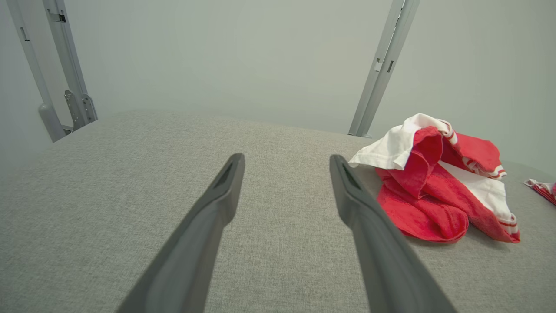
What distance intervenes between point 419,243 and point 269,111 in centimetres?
59.8

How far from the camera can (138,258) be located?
18.3 centimetres

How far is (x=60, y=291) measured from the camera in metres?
0.154

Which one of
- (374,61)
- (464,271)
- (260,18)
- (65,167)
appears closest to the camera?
(464,271)

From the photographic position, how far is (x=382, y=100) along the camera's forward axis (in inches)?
28.06

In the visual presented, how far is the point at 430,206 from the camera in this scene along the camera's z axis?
0.251m

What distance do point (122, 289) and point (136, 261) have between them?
0.023 metres

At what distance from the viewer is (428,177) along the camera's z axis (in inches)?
10.00

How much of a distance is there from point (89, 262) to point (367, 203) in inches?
9.05

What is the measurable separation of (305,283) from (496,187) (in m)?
0.260

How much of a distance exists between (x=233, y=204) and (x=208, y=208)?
0.014 m

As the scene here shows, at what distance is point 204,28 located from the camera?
0.623 m

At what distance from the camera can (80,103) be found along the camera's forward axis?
29.30 inches

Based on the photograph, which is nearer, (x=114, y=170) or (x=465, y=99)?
(x=114, y=170)

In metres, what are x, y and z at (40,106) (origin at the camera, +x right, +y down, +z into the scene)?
(-0.708, -0.129, 0.601)

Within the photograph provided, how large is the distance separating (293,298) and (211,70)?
2.216ft

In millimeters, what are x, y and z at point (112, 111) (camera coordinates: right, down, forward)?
(-607, -140, 771)

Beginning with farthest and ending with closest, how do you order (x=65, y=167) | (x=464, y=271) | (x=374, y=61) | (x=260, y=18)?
(x=374, y=61) → (x=260, y=18) → (x=65, y=167) → (x=464, y=271)

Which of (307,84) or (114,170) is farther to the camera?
(307,84)

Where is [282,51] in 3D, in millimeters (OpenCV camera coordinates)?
(17, -301, 646)

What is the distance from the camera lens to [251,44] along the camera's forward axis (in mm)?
641

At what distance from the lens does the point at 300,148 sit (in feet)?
1.211

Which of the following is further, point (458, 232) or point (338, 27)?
point (338, 27)
